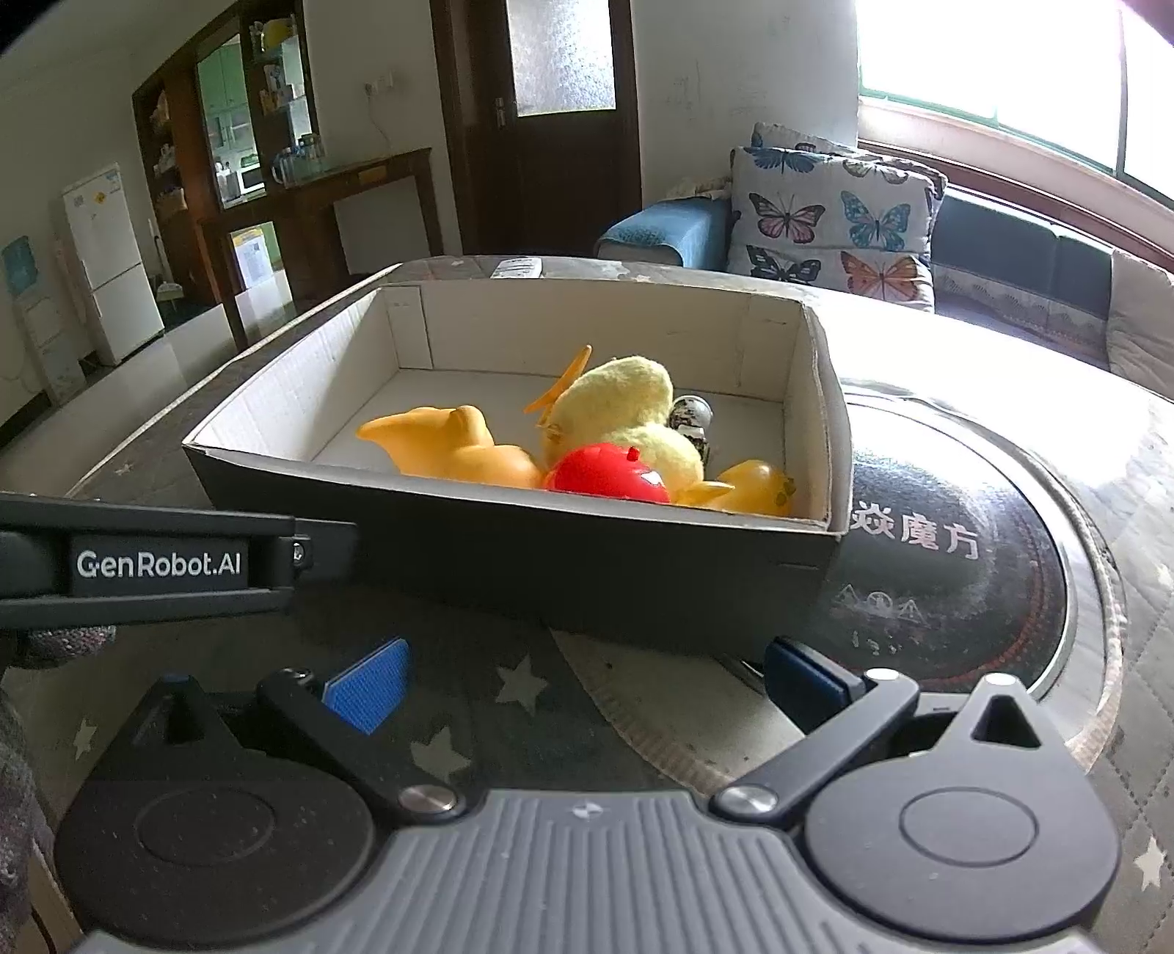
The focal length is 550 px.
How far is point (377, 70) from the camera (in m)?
1.739
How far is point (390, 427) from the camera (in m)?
0.240
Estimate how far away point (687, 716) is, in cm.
18.0
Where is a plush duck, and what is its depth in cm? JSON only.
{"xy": [621, 402], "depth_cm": 22.0}
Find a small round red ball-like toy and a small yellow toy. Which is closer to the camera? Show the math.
Small round red ball-like toy: pixel (596, 468), depth ≈ 18.8 cm
Small yellow toy: pixel (425, 442), depth ≈ 23.3 cm
Depths: 18.8 < 23.3
Closer to the camera: small round red ball-like toy
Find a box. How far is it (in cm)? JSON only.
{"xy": [670, 577], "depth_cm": 16.8}
